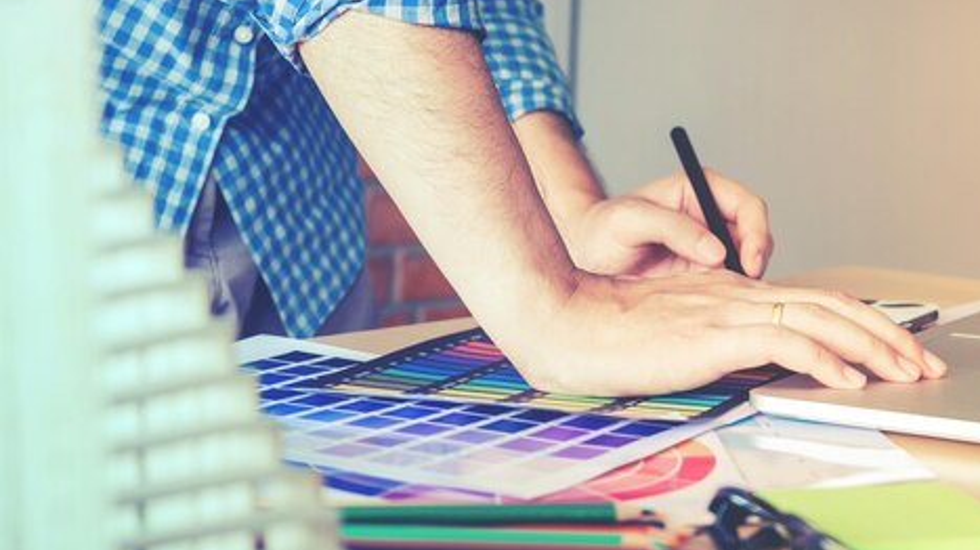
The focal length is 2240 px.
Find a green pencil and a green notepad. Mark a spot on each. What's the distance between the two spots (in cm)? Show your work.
Green pencil: pixel (500, 536), depth: about 76.2 cm
Green notepad: pixel (911, 521), depth: about 86.9 cm
Difference in the image plane: about 15.2 cm
Depth difference = 86.9 - 76.2 = 10.7 cm
Distance = sqrt(difference in the image plane^2 + depth difference^2) = sqrt(15.2^2 + 10.7^2) = 18.6 cm
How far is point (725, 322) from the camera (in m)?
1.098
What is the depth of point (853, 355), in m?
1.080
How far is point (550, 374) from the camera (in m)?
1.079
